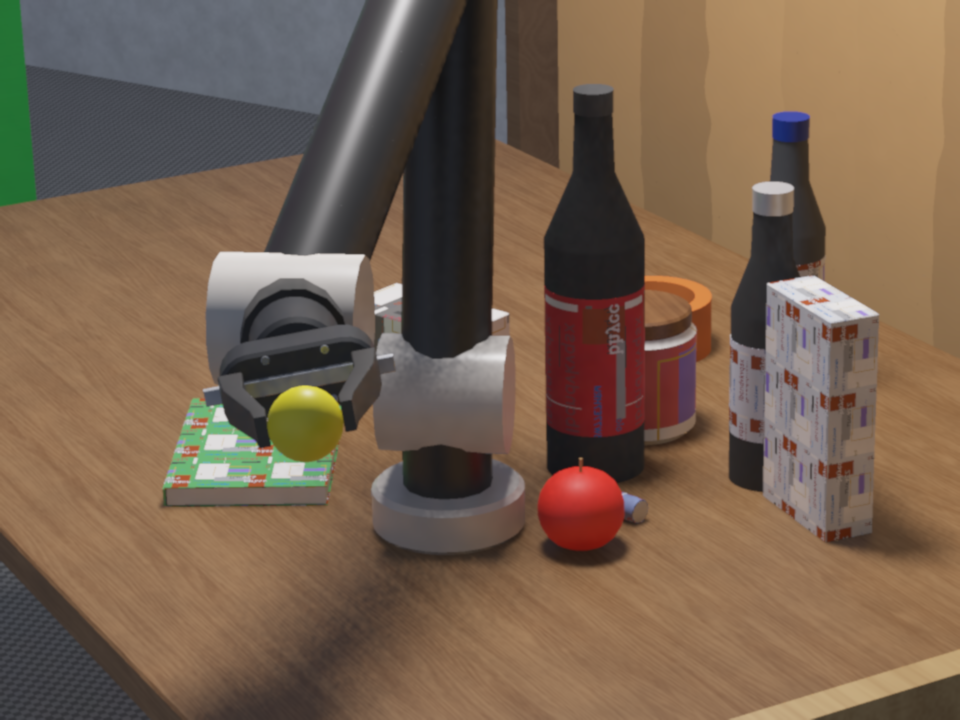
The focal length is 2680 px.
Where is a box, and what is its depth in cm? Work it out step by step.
Location: (820, 407)
Edge pixels: (818, 537), (823, 282)
Size in the image = √((823 - 818)² + (537 - 282)²) = 255 px
Real size ≈ 18.5 cm
Depth = focal length · real size / size in the image = 2680 · 18.5 / 255 = 194.4 cm
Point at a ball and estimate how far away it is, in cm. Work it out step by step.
Location: (305, 424)
Edge pixels: (267, 424), (342, 424)
Size in the image = 342 - 267 = 75 px
Real size ≈ 3.9 cm
Depth = focal length · real size / size in the image = 2680 · 3.9 / 75 = 139.4 cm
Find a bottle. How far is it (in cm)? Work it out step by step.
Location: (594, 307)
Edge pixels: (544, 283), (644, 283)
Size in the image = 644 - 544 = 100 px
Real size ≈ 7.5 cm
Depth = focal length · real size / size in the image = 2680 · 7.5 / 100 = 201.0 cm
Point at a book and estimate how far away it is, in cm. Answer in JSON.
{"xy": [239, 468], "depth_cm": 204.5}
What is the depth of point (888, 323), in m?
2.570
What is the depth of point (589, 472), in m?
1.920
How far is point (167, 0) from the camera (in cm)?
553.9
